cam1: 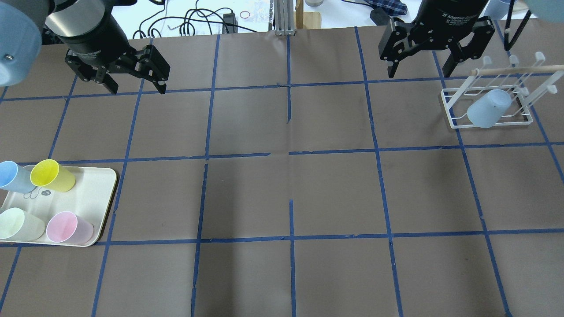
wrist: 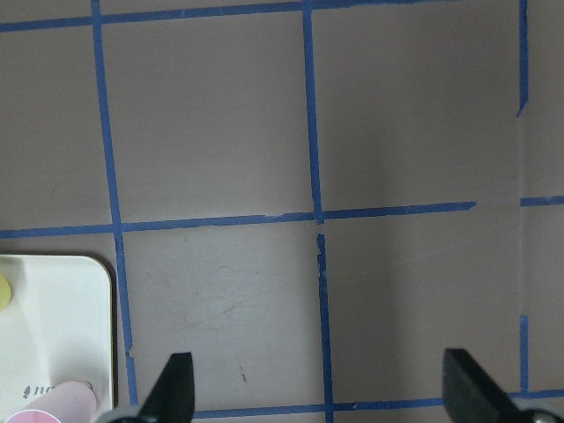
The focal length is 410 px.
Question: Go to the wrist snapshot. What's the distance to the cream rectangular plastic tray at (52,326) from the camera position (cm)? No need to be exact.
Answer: 50

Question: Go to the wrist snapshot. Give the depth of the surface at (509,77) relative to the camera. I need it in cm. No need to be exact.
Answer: 47

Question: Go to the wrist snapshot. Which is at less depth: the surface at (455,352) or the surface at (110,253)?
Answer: surface at (455,352)

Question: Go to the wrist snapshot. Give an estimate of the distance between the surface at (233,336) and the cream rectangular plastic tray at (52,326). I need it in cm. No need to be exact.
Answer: 22

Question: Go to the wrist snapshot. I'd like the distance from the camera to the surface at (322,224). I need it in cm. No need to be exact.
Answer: 49

